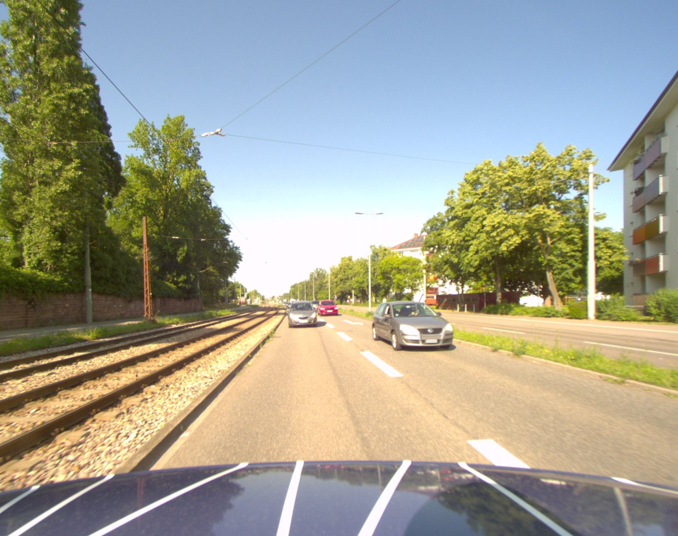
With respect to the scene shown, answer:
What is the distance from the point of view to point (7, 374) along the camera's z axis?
658 centimetres

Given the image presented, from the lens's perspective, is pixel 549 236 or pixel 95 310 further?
pixel 549 236

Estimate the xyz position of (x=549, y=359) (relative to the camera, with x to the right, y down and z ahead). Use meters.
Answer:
(5.09, 2.31, 8.30)

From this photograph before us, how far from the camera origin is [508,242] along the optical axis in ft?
88.2

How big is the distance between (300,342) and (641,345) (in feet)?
41.8

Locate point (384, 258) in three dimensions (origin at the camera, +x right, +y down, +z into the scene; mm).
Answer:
(8710, -1572, 67700)

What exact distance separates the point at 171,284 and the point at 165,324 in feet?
52.5

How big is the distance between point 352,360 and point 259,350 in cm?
348

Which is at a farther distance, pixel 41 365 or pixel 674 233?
pixel 674 233

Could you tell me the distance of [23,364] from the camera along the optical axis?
714 cm

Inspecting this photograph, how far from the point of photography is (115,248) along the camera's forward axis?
22024 mm

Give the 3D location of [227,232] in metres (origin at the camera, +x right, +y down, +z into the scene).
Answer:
(-19.37, -6.01, 52.76)

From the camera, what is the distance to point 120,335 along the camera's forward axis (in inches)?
562

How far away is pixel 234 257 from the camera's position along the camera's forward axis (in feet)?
173

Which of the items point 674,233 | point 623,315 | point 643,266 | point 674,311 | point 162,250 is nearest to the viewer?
point 674,311

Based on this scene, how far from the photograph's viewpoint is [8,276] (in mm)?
13902

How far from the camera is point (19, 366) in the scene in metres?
7.01

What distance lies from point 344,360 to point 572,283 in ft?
72.4

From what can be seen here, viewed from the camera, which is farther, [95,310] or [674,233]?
[674,233]

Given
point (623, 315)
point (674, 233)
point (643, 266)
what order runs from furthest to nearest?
point (643, 266) → point (674, 233) → point (623, 315)

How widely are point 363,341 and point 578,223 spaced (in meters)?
20.4

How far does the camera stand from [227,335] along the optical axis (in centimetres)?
1506

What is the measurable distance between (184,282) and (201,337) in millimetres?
24534
